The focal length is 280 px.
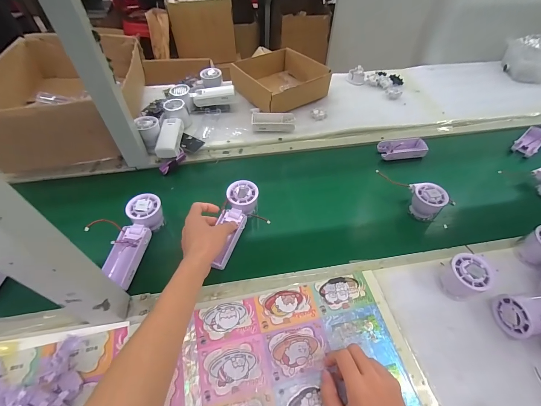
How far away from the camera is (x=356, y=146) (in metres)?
0.688

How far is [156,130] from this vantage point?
0.631 m

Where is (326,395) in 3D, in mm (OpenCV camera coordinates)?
(70, 241, 350)

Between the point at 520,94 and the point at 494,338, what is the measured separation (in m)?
0.866

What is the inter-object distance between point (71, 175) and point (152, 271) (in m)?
0.307

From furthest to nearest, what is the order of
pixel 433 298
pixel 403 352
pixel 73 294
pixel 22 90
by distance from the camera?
pixel 22 90
pixel 433 298
pixel 403 352
pixel 73 294

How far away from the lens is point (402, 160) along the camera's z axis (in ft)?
2.187

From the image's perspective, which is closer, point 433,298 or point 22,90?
point 433,298

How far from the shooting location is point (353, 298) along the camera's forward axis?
1.432 ft

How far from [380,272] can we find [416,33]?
33.12 inches

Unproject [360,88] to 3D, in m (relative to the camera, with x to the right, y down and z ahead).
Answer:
(0.263, -0.333, 0.814)

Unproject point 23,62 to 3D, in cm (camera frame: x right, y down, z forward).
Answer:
(-62.2, -35.4, 70.2)

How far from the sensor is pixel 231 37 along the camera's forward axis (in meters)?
1.739

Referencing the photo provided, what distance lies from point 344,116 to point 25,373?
2.579ft

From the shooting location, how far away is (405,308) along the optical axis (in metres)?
0.433

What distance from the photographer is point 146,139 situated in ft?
2.049

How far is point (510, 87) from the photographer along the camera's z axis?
90.2cm

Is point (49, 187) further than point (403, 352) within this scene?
Yes

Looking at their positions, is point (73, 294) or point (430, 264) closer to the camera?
point (73, 294)

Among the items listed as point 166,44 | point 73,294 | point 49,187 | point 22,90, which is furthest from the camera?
point 166,44

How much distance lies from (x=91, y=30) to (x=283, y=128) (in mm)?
410

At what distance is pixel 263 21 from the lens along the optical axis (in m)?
2.203

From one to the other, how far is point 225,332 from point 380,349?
0.733 ft
